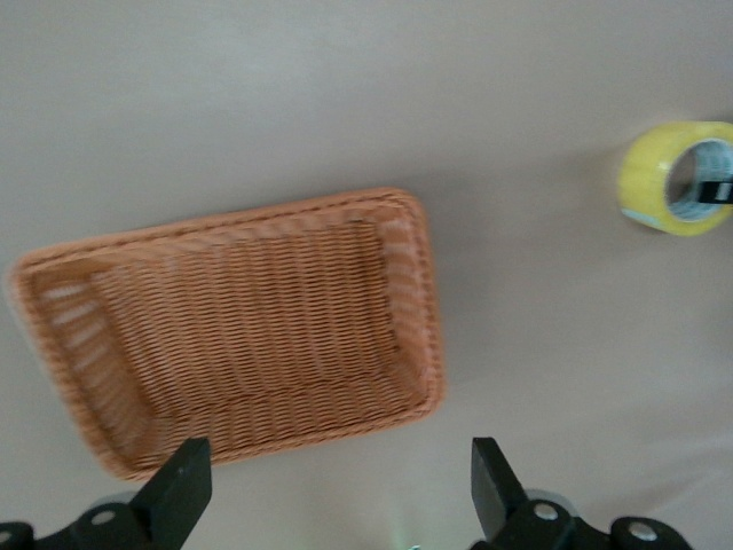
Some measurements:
From the look of it, the brown basket at (424, 287) is 40.8 centimetres from the camera.
Of the surface at (207, 53) and the surface at (348, 304), the more remote from the camera is the surface at (348, 304).
The camera's distance to the surface at (213, 371) comes out to 46.7 centimetres.
From the viewpoint of this photo, the surface at (410, 287) is 42.6 centimetres away.
The surface at (361, 243) has a depth from the camera of 44.0 centimetres.
